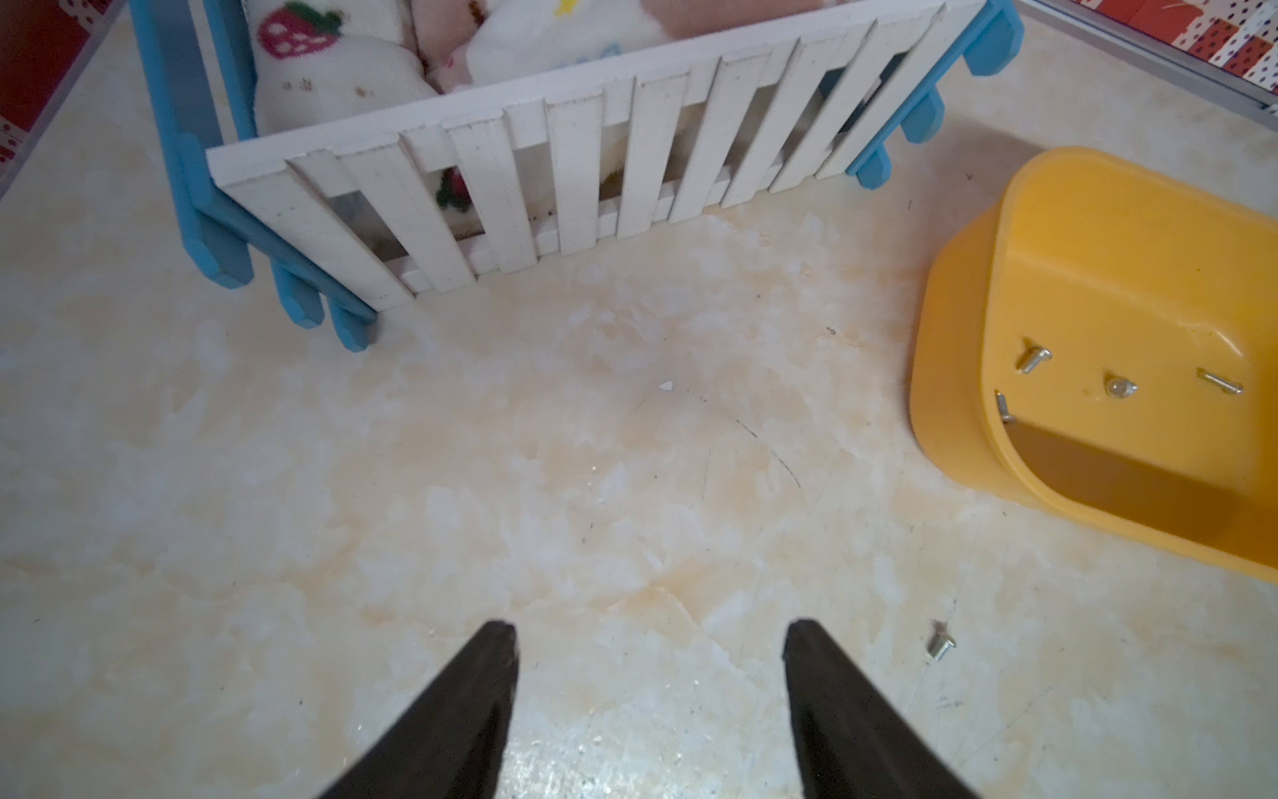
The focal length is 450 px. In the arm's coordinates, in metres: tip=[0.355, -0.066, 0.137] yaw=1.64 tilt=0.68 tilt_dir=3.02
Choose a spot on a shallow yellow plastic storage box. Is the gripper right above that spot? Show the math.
Shallow yellow plastic storage box: pixel (1111, 270)
Spot straight below the gripper: (606, 560)
Error right in the image ≈ 0.296 m
Error up in the image ≈ 0.152 m
Image right, in the arm's axes = (cos(yaw), sin(yaw)) = (cos(1.64), sin(1.64)) = (-0.069, 0.998)
Image up, in the arm's axes = (-sin(yaw), cos(yaw)) = (-0.998, -0.069)
Move = error right × image right + error up × image up = 0.296 × (-0.069, 0.998) + 0.152 × (-0.998, -0.069) = (-0.172, 0.285) m
New position = tip + move = (0.355, -0.066) + (-0.172, 0.285) = (0.183, 0.219) m
Length of the move = √((-0.172)² + 0.285²) = 0.333 m
Lined up (within 0.02 m)? 0.333 ≥ 0.02, so no
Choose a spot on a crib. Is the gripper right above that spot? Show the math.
Crib: pixel (872, 54)
Spot straight below the gripper: (606, 560)
Error right in the image ≈ 0.094 m
Error up in the image ≈ 0.188 m
Image right, in the arm's axes = (cos(yaw), sin(yaw)) = (cos(1.64), sin(1.64)) = (-0.069, 0.998)
Image up, in the arm's axes = (-sin(yaw), cos(yaw)) = (-0.998, -0.069)
Move = error right × image right + error up × image up = 0.094 × (-0.069, 0.998) + 0.188 × (-0.998, -0.069) = (-0.194, 0.081) m
New position = tip + move = (0.355, -0.066) + (-0.194, 0.081) = (0.161, 0.015) m
Length of the move = √((-0.194)² + 0.081²) = 0.210 m
Lined up (within 0.02 m)? 0.210 ≥ 0.02, so no
